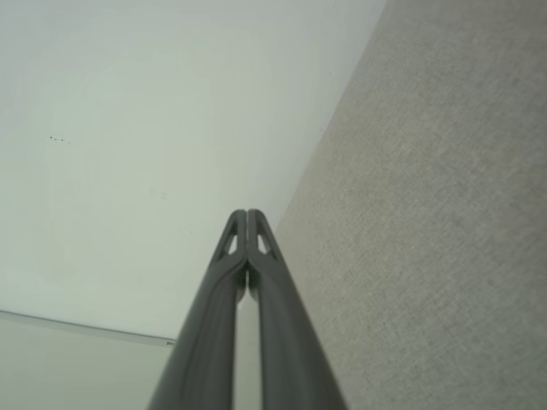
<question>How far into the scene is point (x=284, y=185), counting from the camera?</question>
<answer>67.3 centimeters</answer>
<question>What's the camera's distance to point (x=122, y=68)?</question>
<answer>49.7 centimeters</answer>
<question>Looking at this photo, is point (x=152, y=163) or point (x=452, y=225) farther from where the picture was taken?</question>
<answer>point (x=152, y=163)</answer>
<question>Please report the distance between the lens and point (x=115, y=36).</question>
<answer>46.6 centimeters</answer>
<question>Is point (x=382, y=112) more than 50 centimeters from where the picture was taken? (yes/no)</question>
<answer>no</answer>
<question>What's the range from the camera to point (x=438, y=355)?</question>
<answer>16.6 centimeters</answer>
